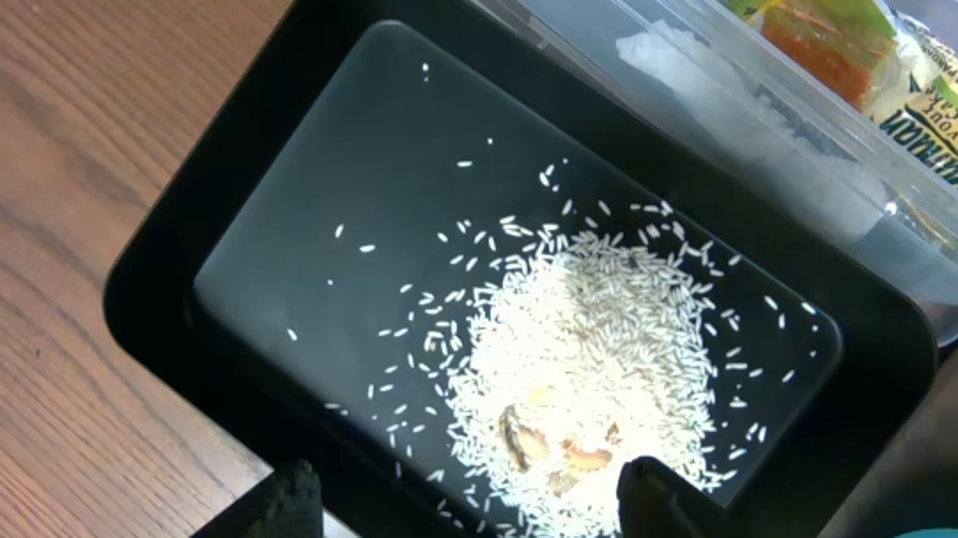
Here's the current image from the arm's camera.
Say whether the black tray at column 209, row 340 is left of the gripper. -> yes
How far is the black tray at column 209, row 340 in front of your fingers, counting only the gripper's forward direction? A rough figure will do. Don't use digits. -> fifteen centimetres
